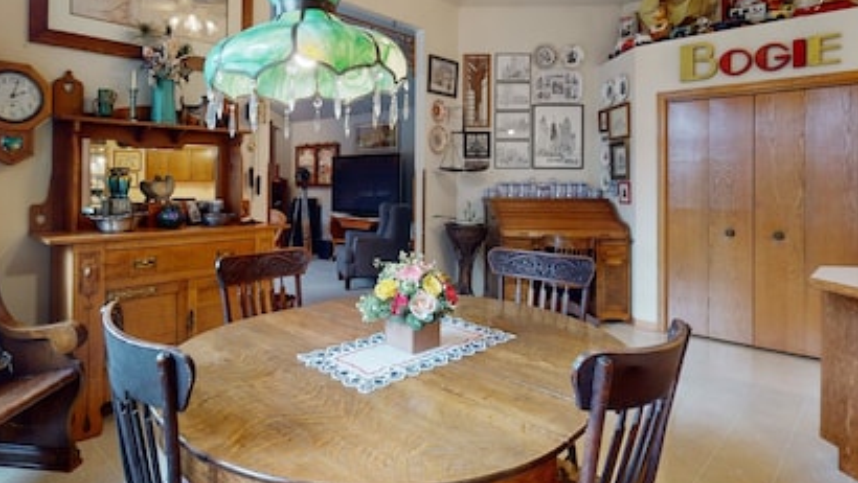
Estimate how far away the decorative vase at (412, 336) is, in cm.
159.1
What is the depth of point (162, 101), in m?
2.89
